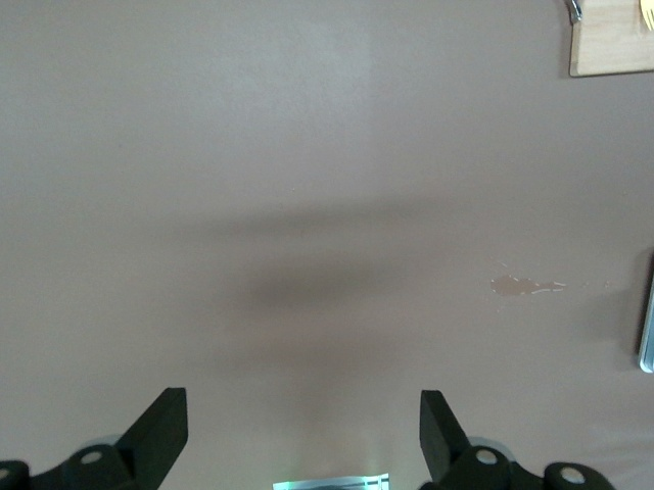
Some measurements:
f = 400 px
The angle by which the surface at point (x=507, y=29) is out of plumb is 90°.
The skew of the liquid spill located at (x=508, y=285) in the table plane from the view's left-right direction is 1°.
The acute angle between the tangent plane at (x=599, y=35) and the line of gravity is 90°.
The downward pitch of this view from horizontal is 74°.
